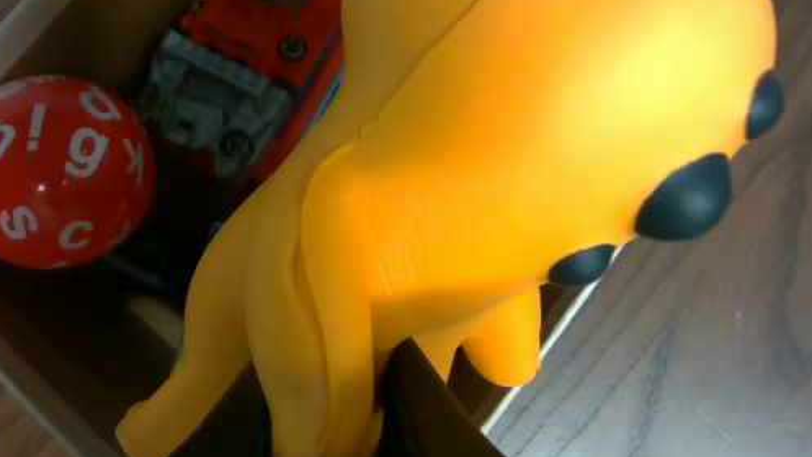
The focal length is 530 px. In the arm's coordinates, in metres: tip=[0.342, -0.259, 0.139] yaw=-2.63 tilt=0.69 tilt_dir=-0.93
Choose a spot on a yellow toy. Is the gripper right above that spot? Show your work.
Yellow toy: at (546, 111)
Spot straight below the gripper: (325, 360)
Gap right in the image ≈ 0.034 m
Gap up in the image ≈ 0.037 m
Image right, in the arm's axes = (cos(yaw), sin(yaw)) = (cos(-2.63), sin(-2.63)) = (-0.872, -0.490)
Image up, in the arm's axes = (-sin(yaw), cos(yaw)) = (0.490, -0.872)
Move = gap right × image right + gap up × image up = 0.034 × (-0.872, -0.490) + 0.037 × (0.490, -0.872) = (-0.012, -0.049) m
Target = tip + move = (0.342, -0.259) + (-0.012, -0.049) = (0.330, -0.308) m
Length of the move = √((-0.012)² + (-0.049)²) = 0.050 m
Lined up (within 0.02 m)? 0.050 ≥ 0.02, so no
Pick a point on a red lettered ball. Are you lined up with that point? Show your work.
Red lettered ball: at (49, 178)
Spot straight below the gripper: (325, 360)
Gap right in the image ≈ -0.085 m
Gap up in the image ≈ 0.042 m
Image right, in the arm's axes = (cos(yaw), sin(yaw)) = (cos(-2.63), sin(-2.63)) = (-0.872, -0.490)
Image up, in the arm's axes = (-sin(yaw), cos(yaw)) = (0.490, -0.872)
Move = gap right × image right + gap up × image up = -0.085 × (-0.872, -0.490) + 0.042 × (0.490, -0.872) = (0.095, 0.005) m
Target = tip + move = (0.342, -0.259) + (0.095, 0.005) = (0.437, -0.254) m
Length of the move = √(0.095² + 0.005²) = 0.095 m
Lined up (within 0.02 m)? 0.095 ≥ 0.02, so no
